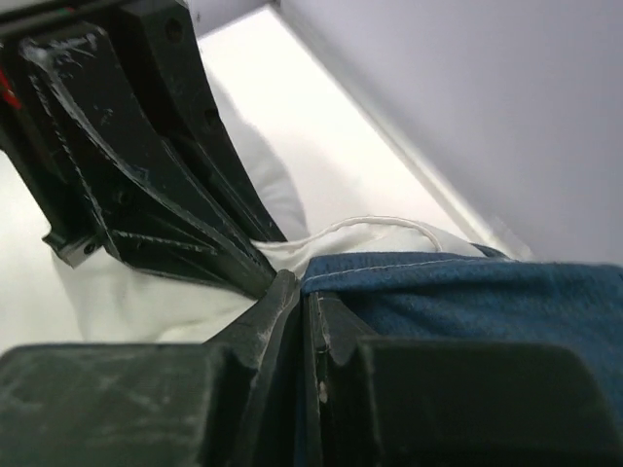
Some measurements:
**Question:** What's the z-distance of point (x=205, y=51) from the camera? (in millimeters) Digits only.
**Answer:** 706

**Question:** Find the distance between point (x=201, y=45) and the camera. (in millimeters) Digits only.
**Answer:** 716

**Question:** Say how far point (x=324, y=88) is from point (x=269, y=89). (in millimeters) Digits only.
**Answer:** 94

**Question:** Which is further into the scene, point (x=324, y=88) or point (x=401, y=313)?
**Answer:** point (x=324, y=88)

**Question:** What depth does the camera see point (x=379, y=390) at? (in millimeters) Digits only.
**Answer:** 31

